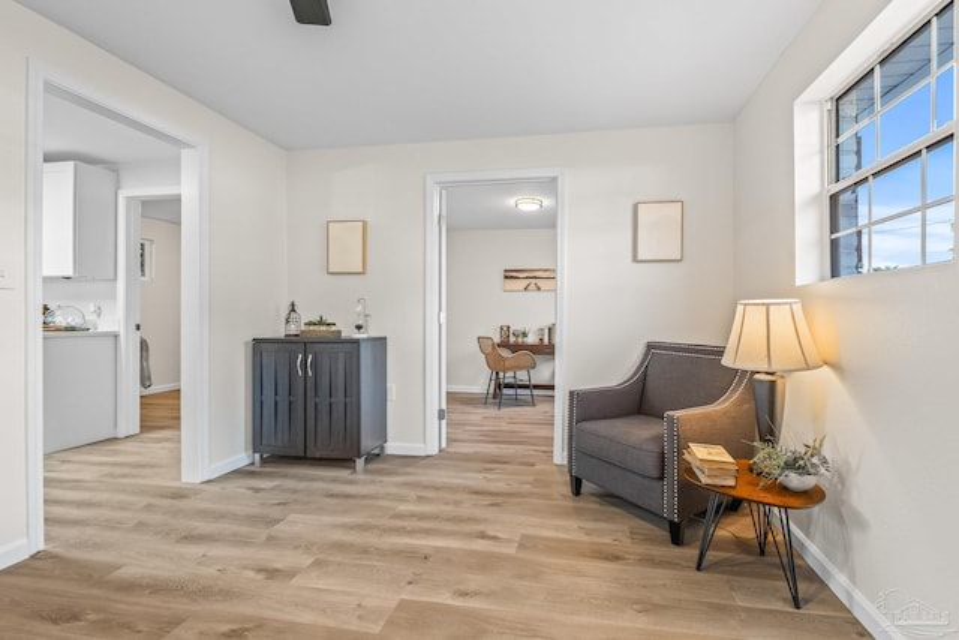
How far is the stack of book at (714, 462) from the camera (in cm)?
197.9
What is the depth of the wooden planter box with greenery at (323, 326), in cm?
367.4
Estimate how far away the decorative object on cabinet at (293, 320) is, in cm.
384.0
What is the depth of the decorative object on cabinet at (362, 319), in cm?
386.5
